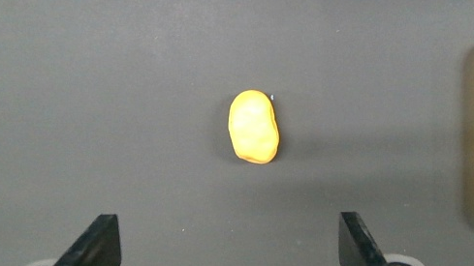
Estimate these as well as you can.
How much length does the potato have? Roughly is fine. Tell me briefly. Estimated 9 centimeters.
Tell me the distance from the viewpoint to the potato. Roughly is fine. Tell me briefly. 45 centimeters from the camera.
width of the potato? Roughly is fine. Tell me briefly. About 6 centimeters, judging by the image.
